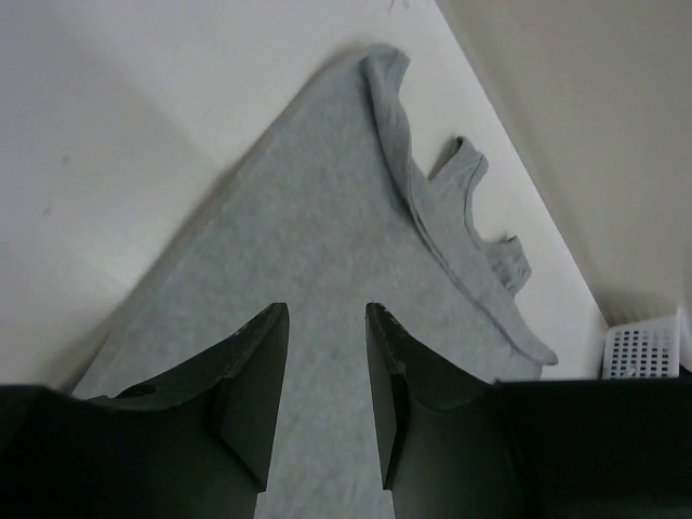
From this vantage point, how far off is the surface at (463, 216)?
Options: 7.2 cm | 12.9 cm | 22.9 cm | 41.0 cm

41.0 cm

From the camera's point of view, which is nearer: the surface at (675, 112) or the surface at (109, 267)?
Options: the surface at (675, 112) | the surface at (109, 267)

the surface at (109, 267)

i need the depth for the surface at (482, 222)
Options: 67.2 cm | 18.4 cm | 28.3 cm | 43.6 cm

43.6 cm

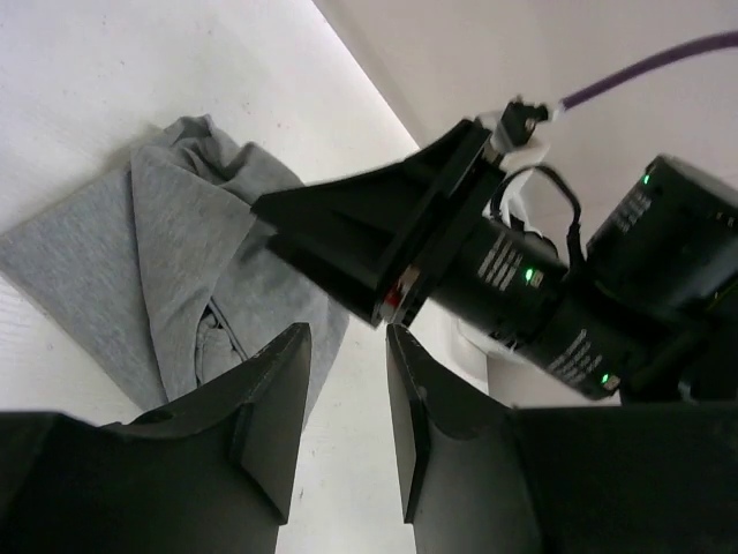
From this vantage point, how far off is the surface at (629, 260)?
Options: 8.7 cm | 5.8 cm | 13.0 cm | 19.4 cm

19.4 cm

From the camera's point of view, which is nearer: the surface at (427, 209) or the surface at (338, 321)?
Options: the surface at (427, 209) | the surface at (338, 321)

the surface at (427, 209)

i need the depth for the surface at (96, 276)
Options: 24.5 cm | 51.8 cm

24.5 cm

